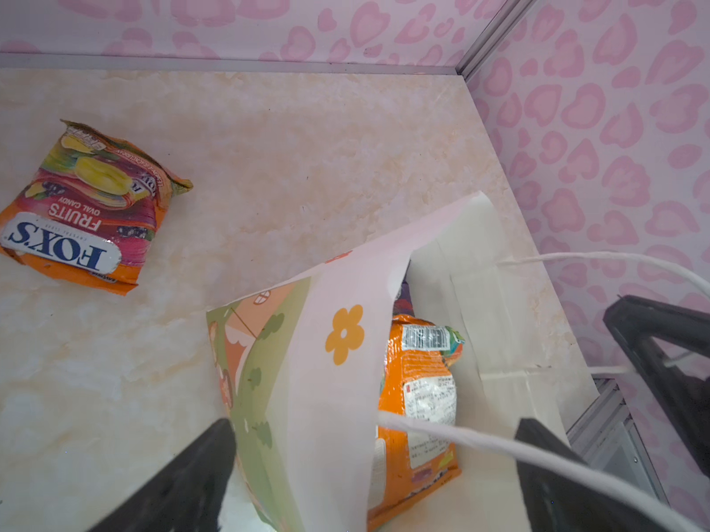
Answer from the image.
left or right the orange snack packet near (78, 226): left
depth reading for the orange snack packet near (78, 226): 0.27 meters
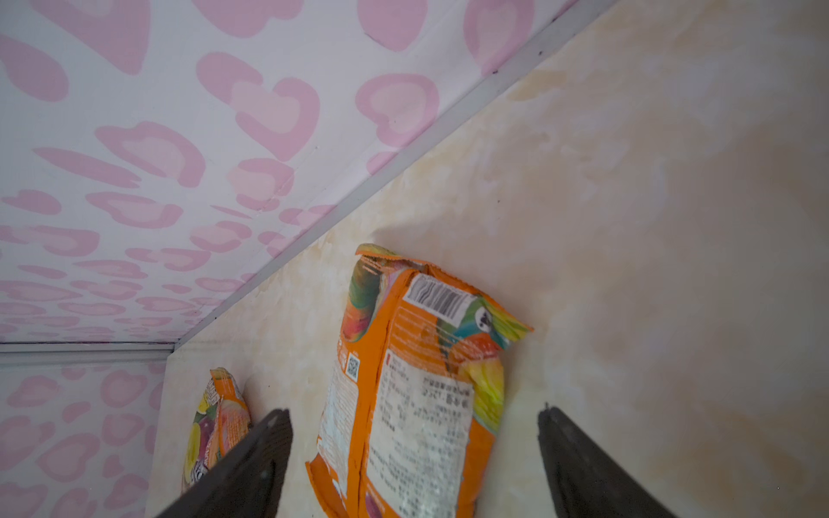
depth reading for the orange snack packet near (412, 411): 0.12 meters
